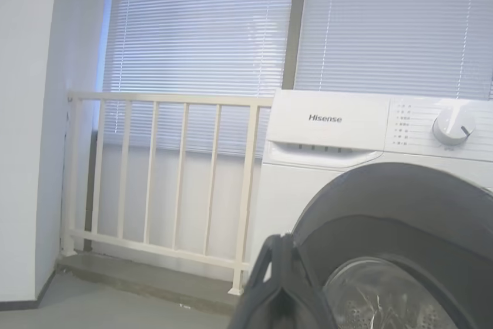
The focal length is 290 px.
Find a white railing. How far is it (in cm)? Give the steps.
Location: (237, 101)
Edge pixels: (161, 254), (170, 95)
Size in the image = √((170 − 161)² + (254 − 95)²) = 159 px
True size ≈ 77.2 cm
Depth = focal length × true size ÷ size in the image = 290 × 77.2 ÷ 159 = 140.8 cm
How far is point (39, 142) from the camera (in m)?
1.13
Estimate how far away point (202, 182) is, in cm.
135.6
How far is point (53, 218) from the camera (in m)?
1.36
